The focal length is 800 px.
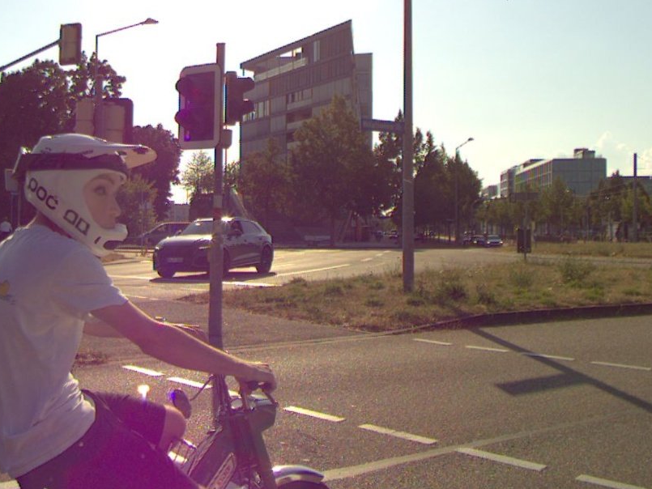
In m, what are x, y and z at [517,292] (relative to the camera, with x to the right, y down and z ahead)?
(2.84, 0.69, 13.02)

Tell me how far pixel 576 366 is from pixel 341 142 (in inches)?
2715

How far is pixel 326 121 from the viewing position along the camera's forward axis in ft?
246

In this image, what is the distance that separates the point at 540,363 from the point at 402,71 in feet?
24.5

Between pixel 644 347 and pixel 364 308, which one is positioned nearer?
pixel 644 347

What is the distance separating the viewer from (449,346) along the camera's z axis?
908 centimetres

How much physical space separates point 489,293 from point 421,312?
193 cm

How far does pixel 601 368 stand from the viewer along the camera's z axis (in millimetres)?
8073

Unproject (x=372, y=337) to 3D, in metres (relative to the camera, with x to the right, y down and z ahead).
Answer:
(0.51, 1.03, 9.64)

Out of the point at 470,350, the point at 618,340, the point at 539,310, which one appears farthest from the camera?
the point at 539,310

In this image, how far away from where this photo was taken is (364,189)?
72630 mm

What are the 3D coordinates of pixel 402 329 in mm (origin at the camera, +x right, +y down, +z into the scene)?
(899, 1011, 10314)

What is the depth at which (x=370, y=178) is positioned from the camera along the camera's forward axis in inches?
2818

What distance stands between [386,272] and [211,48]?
25.9ft

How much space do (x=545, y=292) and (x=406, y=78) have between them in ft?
14.0

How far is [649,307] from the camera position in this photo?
13.7 meters

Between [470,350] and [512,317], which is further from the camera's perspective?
[512,317]

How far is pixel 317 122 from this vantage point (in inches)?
2912

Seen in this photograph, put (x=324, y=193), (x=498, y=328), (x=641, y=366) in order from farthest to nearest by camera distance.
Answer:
(x=324, y=193) > (x=498, y=328) > (x=641, y=366)

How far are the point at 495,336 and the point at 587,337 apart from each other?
3.44ft

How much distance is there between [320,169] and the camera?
6966 centimetres

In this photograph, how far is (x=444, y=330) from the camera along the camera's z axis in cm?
1040

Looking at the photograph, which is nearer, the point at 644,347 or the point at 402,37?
the point at 644,347
